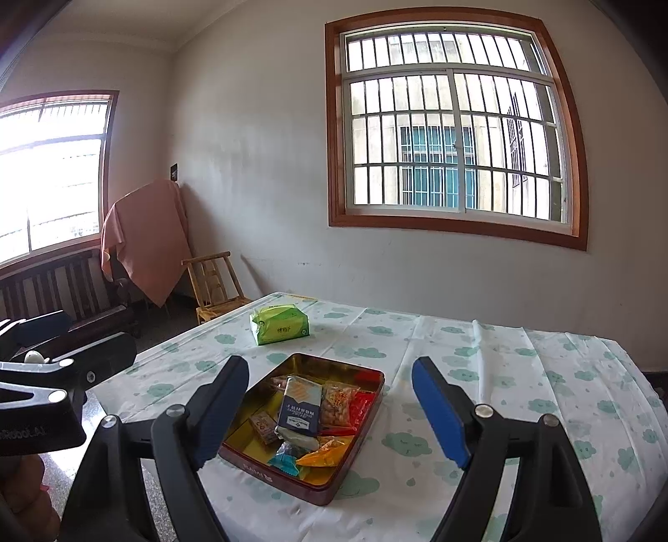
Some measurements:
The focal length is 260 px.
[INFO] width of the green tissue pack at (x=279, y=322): 9 centimetres
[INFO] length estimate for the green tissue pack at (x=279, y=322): 14 centimetres
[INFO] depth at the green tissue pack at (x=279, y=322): 60 centimetres
